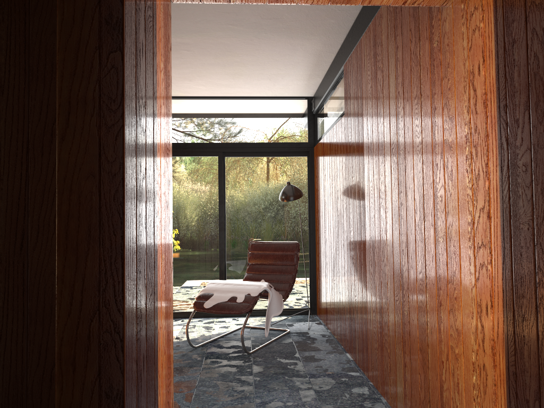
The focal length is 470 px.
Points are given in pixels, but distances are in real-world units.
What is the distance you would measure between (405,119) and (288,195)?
2505 mm

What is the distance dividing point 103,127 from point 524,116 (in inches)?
47.0

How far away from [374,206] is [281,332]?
212 cm

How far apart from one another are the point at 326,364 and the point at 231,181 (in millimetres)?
2637

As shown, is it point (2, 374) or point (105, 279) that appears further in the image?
point (2, 374)

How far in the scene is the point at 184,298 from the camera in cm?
544

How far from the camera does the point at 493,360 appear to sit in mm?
1606

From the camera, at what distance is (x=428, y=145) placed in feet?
7.01

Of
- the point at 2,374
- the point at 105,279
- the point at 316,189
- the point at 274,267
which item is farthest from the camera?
the point at 316,189

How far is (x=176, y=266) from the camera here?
214 inches

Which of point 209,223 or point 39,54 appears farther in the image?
point 209,223

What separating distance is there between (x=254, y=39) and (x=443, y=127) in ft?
7.48

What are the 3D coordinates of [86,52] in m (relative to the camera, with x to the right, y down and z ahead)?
(-0.43, -0.35, 1.08)

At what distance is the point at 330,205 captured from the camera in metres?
4.56

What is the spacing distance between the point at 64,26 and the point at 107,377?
0.80 meters

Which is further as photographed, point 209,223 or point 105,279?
point 209,223

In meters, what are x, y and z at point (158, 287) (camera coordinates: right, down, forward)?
(-0.36, 0.26, 1.48)

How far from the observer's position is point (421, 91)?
223 centimetres

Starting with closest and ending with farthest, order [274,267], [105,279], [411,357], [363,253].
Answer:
1. [105,279]
2. [411,357]
3. [363,253]
4. [274,267]

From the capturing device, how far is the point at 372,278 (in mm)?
3102

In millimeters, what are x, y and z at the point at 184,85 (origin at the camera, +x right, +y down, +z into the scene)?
(-943, -1281, 5081)

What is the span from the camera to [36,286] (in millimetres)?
1628

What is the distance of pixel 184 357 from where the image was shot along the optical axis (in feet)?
12.6
